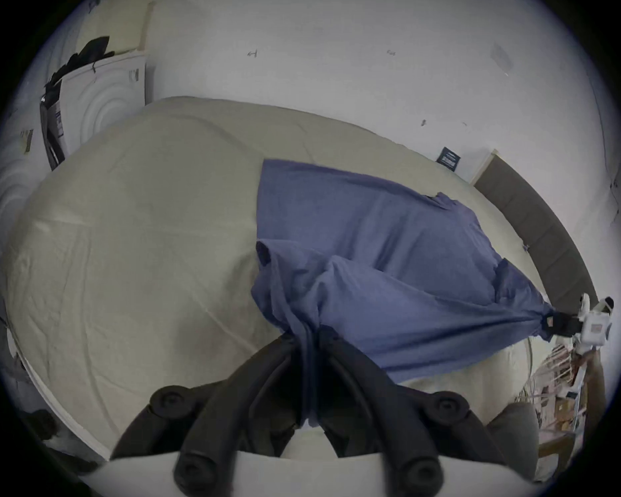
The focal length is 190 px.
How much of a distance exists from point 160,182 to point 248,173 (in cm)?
14.9

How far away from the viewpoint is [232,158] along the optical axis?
0.301 meters

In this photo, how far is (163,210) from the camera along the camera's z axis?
0.196 meters

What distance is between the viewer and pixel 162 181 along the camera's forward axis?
226 mm

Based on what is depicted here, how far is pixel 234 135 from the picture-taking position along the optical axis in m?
0.371

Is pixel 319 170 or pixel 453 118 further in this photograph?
pixel 453 118

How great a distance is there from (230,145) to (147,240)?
264mm

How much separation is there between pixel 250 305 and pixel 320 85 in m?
1.007

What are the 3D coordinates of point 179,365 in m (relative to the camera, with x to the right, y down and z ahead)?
(-0.109, 0.097, 0.112)

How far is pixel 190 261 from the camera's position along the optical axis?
6.71 inches

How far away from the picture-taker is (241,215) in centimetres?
22.4

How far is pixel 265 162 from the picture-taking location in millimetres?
309

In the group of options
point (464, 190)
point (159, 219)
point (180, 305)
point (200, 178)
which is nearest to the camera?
point (180, 305)

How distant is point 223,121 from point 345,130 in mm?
467

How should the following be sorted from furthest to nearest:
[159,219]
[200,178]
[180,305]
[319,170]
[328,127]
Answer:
[328,127], [319,170], [200,178], [159,219], [180,305]

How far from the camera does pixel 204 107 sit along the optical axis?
52.1cm

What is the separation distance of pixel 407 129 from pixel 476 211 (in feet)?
1.968

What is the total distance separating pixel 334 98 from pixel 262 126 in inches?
22.28

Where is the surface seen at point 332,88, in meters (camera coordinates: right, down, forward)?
(0.105, -0.787, 0.704)

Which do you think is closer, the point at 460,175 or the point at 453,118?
the point at 453,118

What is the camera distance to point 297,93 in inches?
28.66

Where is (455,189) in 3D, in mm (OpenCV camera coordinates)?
(626, -254, 633)

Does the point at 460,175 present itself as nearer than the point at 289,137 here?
No
